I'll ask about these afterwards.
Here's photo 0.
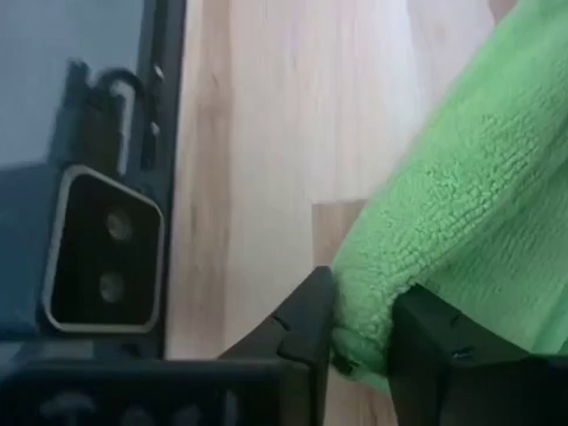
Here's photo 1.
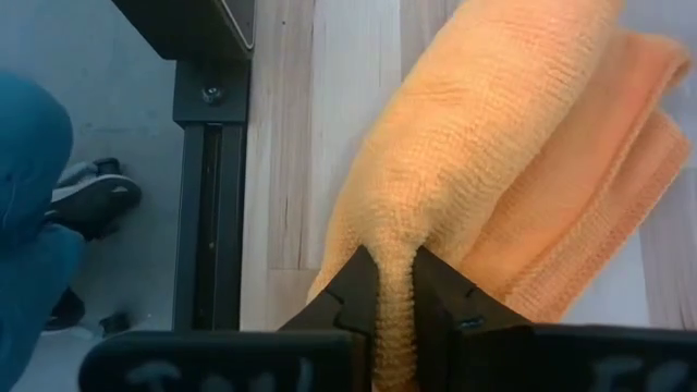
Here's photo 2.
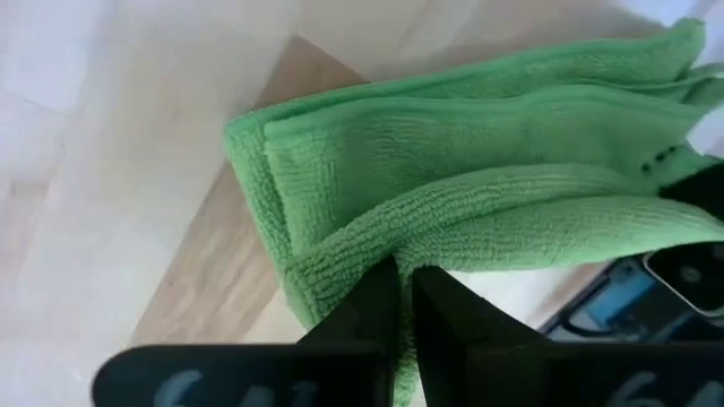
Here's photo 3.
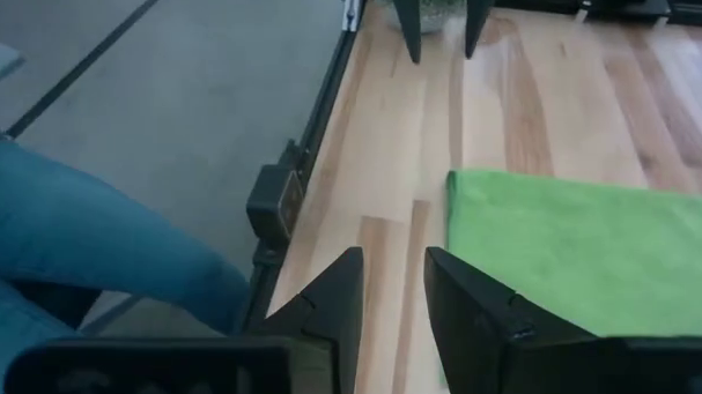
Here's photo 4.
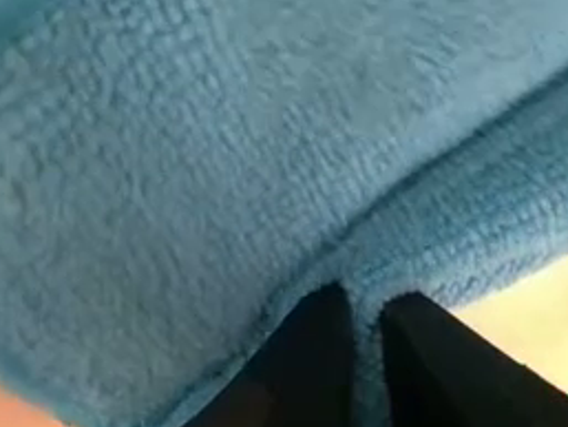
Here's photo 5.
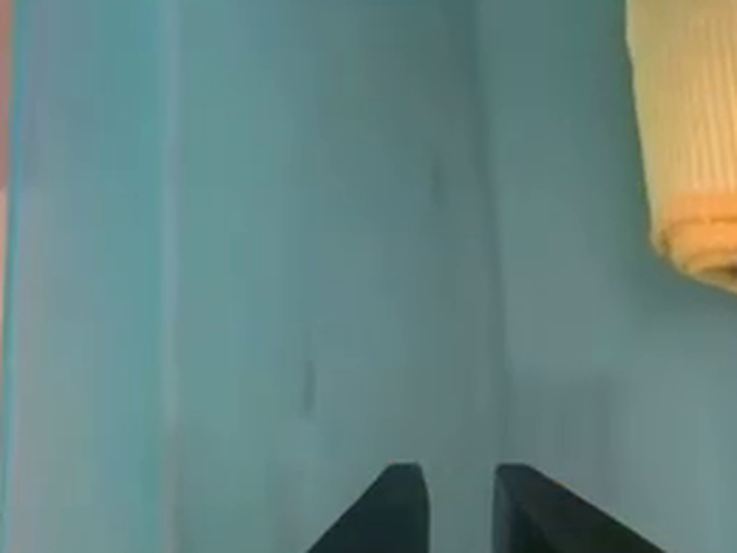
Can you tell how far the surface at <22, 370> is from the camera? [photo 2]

The surface at <22, 370> lies at roughly 16.0 centimetres from the camera.

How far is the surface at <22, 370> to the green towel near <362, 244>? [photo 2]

The vector from the surface at <22, 370> to the green towel near <362, 244> has a length of 17.4 centimetres.

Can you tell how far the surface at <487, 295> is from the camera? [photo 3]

The surface at <487, 295> is at a depth of 7.3 centimetres.

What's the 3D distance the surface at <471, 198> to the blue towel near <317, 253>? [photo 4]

Going straight from the surface at <471, 198> to the blue towel near <317, 253> covers 2.5 centimetres.

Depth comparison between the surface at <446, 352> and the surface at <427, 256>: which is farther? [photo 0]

Between the surface at <446, 352> and the surface at <427, 256>, the one lying at greater depth is the surface at <427, 256>.

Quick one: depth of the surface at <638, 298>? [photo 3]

From the look of it, the surface at <638, 298> is 28.9 centimetres from the camera.

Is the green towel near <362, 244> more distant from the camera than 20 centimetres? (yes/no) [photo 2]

No.

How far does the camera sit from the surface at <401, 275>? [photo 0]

Measured from the camera, the surface at <401, 275> is 8.7 centimetres away.

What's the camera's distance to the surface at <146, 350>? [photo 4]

The surface at <146, 350> has a depth from the camera of 10.7 centimetres.

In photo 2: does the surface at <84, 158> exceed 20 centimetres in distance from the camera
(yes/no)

No.

